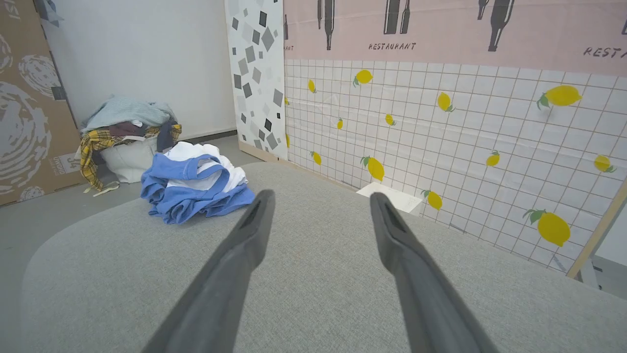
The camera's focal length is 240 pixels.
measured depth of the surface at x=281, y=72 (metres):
1.22
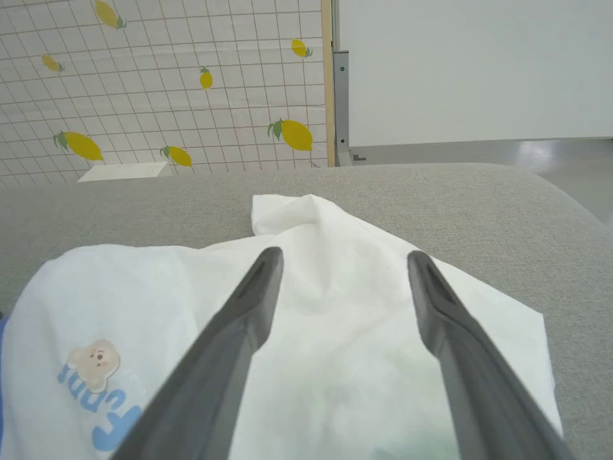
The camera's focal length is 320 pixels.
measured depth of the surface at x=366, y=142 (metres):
1.04
